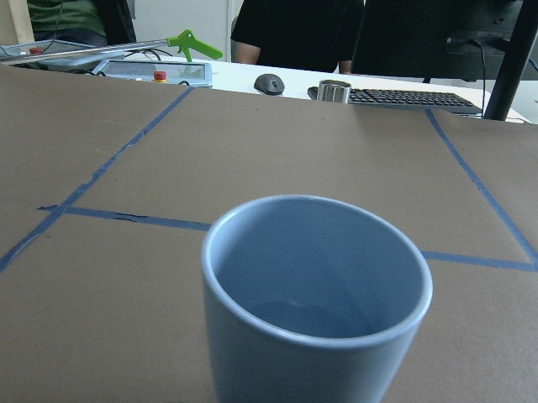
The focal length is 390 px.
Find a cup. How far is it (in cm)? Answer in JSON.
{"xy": [313, 297], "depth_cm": 18.9}
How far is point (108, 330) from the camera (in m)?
0.225
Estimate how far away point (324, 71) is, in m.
1.509
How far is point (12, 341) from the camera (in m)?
0.213
